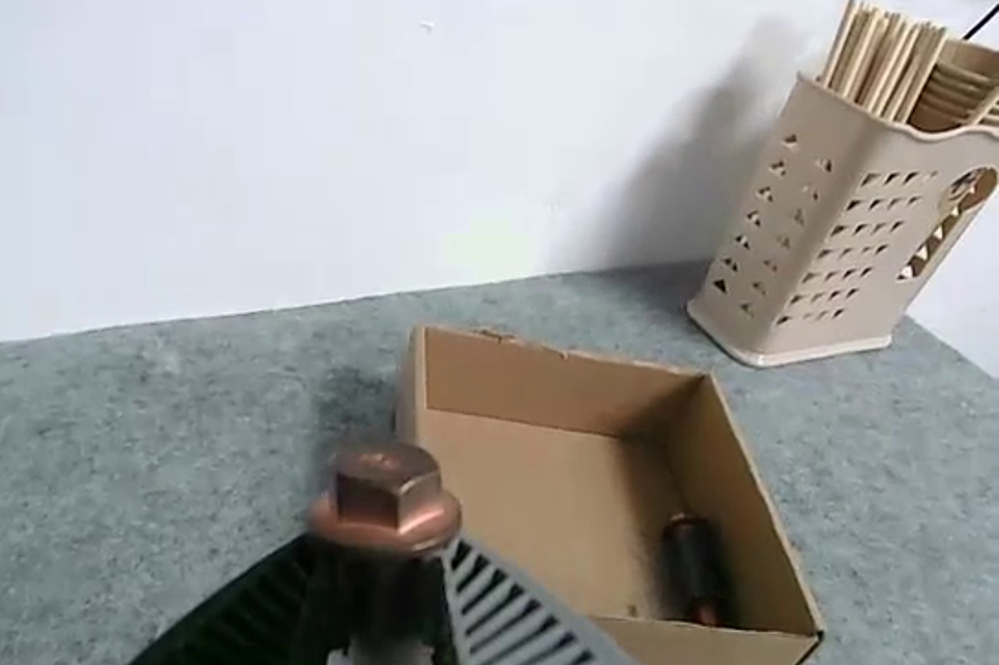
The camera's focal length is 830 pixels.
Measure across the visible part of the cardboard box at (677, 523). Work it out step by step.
Physical span: about 20.8 cm
Edge pixels: (424, 325), (822, 636)
Apparent span = sqrt((822 - 424)^2 + (636 - 325)^2) = 505 px
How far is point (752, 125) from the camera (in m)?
0.545
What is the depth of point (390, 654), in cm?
11.4
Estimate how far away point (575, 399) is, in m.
0.419
